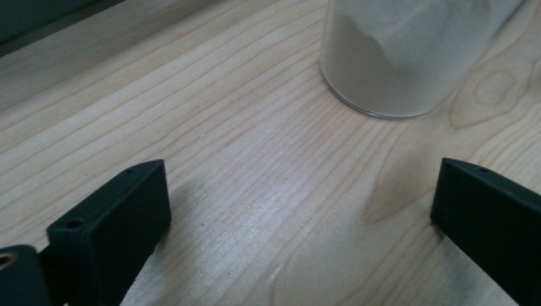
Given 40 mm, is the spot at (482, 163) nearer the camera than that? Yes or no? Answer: No
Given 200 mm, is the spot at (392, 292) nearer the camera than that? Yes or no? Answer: Yes
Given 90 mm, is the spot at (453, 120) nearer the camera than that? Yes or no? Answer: No
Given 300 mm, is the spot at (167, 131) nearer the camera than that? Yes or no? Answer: Yes
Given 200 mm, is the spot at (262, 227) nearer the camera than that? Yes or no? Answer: Yes
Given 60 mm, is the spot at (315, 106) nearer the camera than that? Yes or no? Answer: No
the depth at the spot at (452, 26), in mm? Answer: 74
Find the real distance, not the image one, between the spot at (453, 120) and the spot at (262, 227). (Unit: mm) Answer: 90
